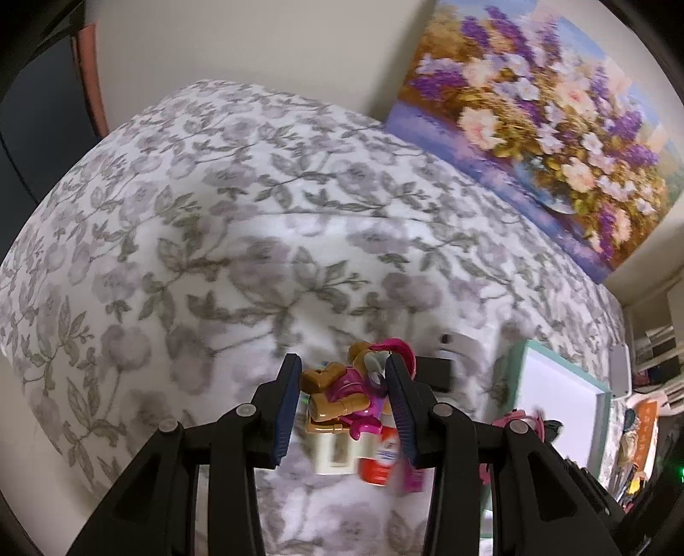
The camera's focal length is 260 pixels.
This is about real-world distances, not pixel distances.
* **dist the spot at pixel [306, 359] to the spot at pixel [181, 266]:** 15.8 centimeters
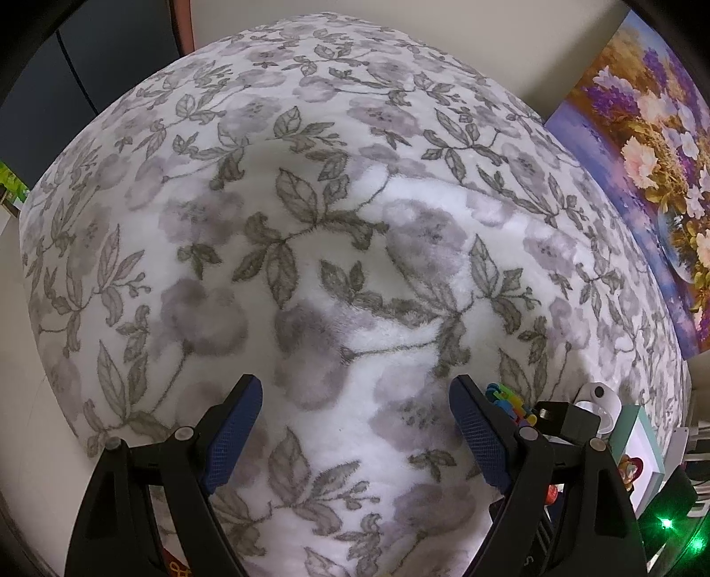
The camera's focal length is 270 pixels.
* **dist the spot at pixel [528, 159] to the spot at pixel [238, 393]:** 35.9 centimeters
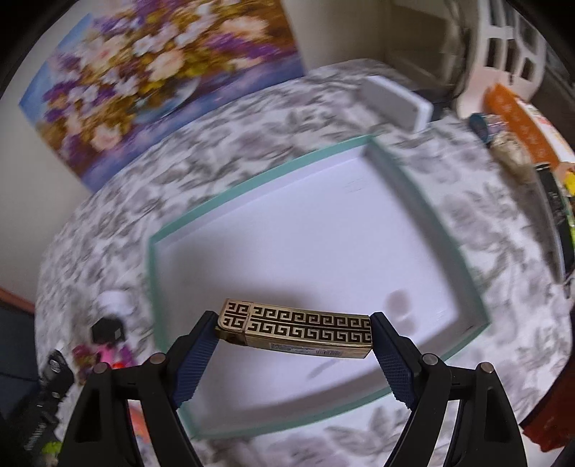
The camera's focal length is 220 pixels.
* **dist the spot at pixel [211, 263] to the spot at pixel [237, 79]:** 35.7 centimeters
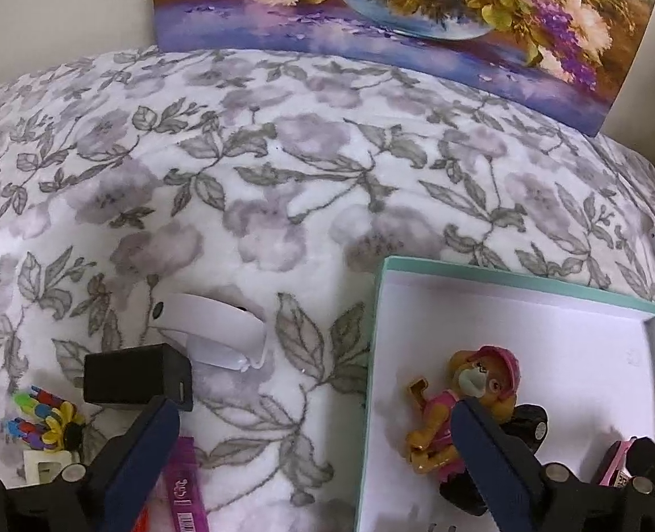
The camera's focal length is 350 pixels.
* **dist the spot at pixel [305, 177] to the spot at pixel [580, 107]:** 38.1 centimeters
